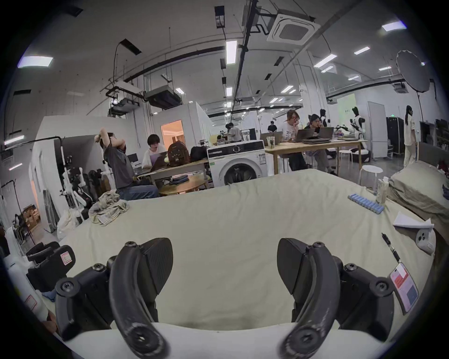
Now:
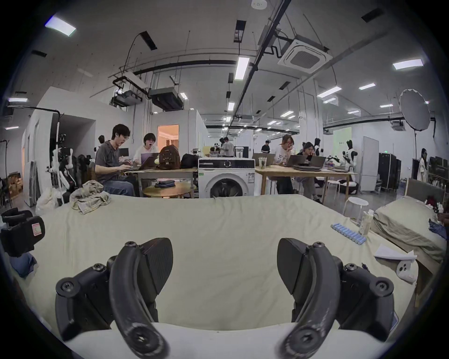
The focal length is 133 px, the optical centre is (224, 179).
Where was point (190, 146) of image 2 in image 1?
[196, 138]
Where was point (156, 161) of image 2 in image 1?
[165, 160]
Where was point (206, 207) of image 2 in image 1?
[221, 196]
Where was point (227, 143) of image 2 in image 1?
[233, 128]
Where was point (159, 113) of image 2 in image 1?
[159, 113]
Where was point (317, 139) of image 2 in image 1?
[322, 110]
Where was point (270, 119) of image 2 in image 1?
[271, 97]
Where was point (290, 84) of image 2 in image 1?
[284, 59]
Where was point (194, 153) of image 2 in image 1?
[202, 144]
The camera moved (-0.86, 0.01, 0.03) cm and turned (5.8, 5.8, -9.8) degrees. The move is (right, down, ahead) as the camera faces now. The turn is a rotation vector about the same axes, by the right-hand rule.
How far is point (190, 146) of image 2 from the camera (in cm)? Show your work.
In image 1: (196, 138)
Lens distortion: small
With the camera's turn undone = (196, 138) rotated by (-5.8, -5.8, 9.8) degrees = (189, 146)
Parallax in x = 189 - 190 = -1 px, too small to triangulate
Depth ≈ 596.3 cm
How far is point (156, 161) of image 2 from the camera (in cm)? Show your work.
In image 1: (165, 160)
Lens distortion: too large to triangulate
Depth ≈ 132.5 cm
